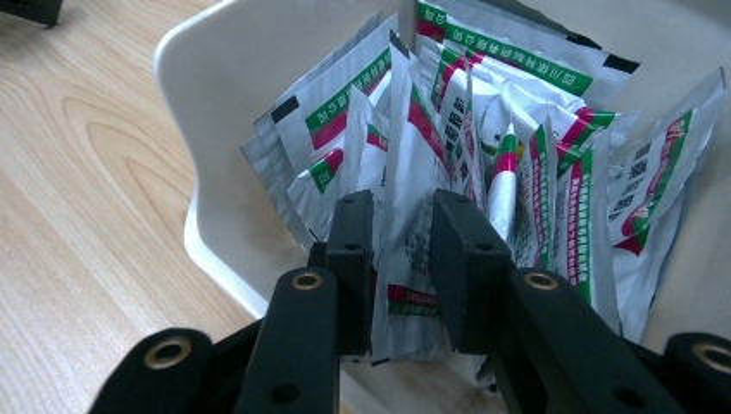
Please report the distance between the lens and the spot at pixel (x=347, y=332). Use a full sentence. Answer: The spot at pixel (x=347, y=332) has a depth from the camera of 7.7 cm.
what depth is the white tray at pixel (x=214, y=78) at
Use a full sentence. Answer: The camera sees the white tray at pixel (x=214, y=78) at a depth of 10.0 cm.
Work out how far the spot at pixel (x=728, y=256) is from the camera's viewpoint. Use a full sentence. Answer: The scene depth at the spot at pixel (x=728, y=256) is 8.9 cm.
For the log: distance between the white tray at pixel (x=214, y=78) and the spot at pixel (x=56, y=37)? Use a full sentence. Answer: The distance separating the white tray at pixel (x=214, y=78) and the spot at pixel (x=56, y=37) is roughly 24.4 cm.
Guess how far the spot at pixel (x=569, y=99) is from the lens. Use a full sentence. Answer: The spot at pixel (x=569, y=99) lies at roughly 13.8 cm from the camera.
